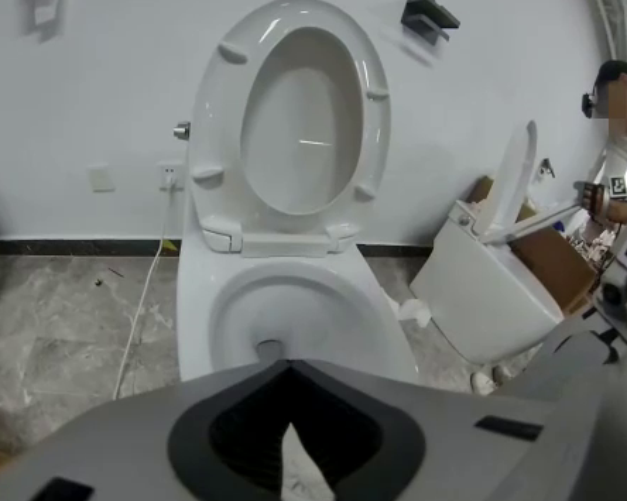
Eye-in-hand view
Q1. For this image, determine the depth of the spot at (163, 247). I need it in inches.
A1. 28 inches.

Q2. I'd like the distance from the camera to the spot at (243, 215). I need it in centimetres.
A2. 35 centimetres.

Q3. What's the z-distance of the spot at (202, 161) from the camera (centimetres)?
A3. 27 centimetres.

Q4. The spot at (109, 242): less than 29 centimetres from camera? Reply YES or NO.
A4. NO.

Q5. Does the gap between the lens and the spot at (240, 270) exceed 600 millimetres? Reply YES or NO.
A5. NO.

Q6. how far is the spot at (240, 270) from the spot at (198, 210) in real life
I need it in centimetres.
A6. 12 centimetres.

